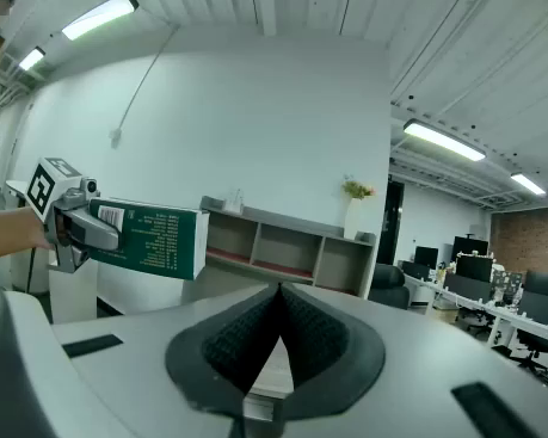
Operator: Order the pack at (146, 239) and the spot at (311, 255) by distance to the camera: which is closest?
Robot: pack at (146, 239)
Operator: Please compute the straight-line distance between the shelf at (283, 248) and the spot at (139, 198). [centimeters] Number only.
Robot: 99.3
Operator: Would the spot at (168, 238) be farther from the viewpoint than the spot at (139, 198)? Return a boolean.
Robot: false
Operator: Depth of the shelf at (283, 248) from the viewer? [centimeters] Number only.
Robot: 98.9
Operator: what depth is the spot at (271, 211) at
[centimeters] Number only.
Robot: 99.3
